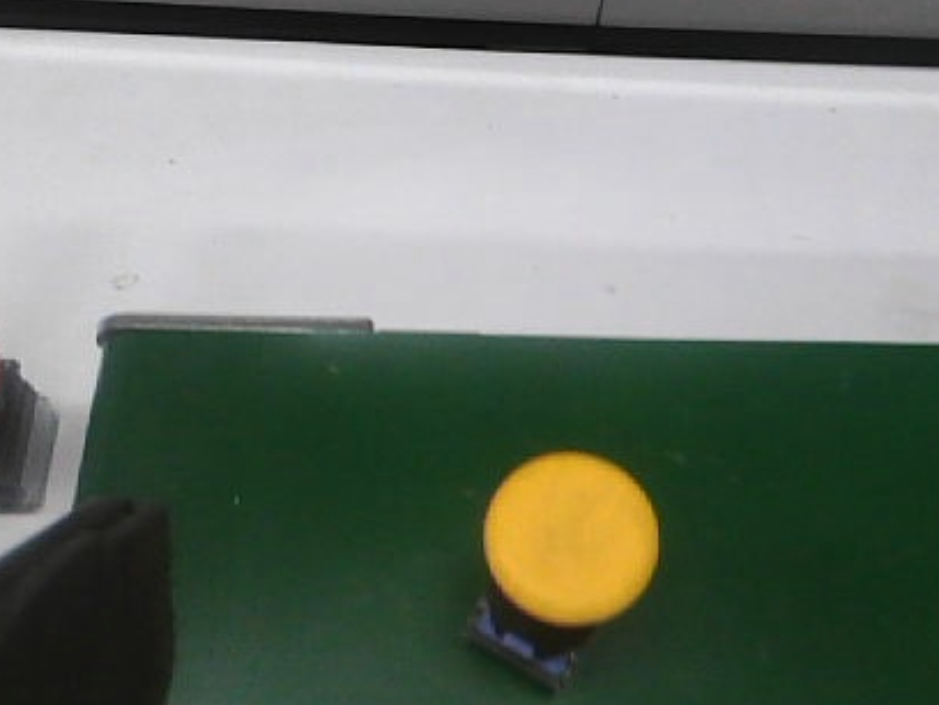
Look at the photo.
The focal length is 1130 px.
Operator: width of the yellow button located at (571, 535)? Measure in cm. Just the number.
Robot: 3.8
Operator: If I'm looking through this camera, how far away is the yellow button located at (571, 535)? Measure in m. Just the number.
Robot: 0.252
